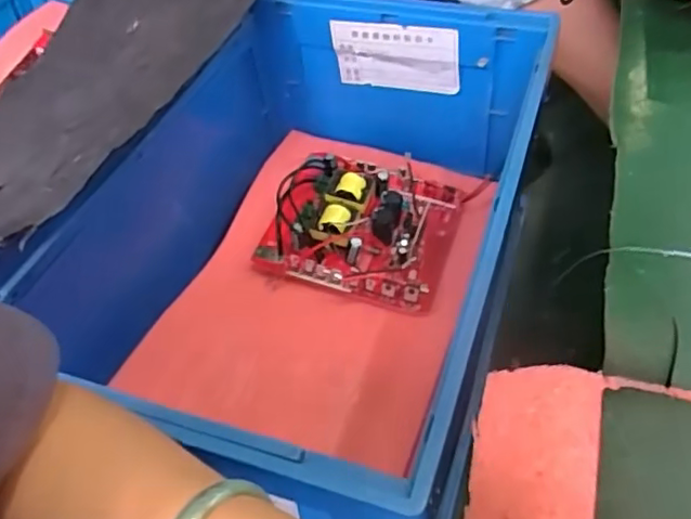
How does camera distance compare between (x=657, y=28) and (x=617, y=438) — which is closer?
(x=617, y=438)

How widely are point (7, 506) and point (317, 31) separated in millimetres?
607

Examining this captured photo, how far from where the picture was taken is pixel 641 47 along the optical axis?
0.463 meters

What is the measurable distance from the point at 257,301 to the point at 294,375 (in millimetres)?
103

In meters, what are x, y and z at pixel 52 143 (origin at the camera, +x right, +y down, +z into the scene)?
(-0.265, -0.105, 0.598)

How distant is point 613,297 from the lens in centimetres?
32.4

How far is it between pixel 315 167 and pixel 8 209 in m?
0.347

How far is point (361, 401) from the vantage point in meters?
0.604

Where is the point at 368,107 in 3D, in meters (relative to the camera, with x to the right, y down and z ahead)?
(0.029, -0.189, 0.813)

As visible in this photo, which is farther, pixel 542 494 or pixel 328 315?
pixel 328 315

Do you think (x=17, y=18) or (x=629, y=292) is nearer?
(x=629, y=292)

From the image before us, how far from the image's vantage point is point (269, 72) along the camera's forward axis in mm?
804

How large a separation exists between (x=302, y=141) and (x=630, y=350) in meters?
0.601

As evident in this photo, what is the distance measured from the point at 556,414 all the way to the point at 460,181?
55.1 cm

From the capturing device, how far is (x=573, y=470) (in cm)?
25.0

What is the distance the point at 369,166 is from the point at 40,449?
1.728 ft

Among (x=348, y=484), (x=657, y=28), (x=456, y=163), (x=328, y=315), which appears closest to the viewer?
(x=348, y=484)

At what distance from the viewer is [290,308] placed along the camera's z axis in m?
0.682

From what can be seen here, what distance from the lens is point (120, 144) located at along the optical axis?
53.3 cm

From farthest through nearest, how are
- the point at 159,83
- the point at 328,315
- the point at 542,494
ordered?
the point at 328,315, the point at 159,83, the point at 542,494

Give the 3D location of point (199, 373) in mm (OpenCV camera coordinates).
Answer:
(-138, 108, 637)

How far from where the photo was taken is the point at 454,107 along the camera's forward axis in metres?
0.770

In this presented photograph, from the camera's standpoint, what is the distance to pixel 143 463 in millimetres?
287
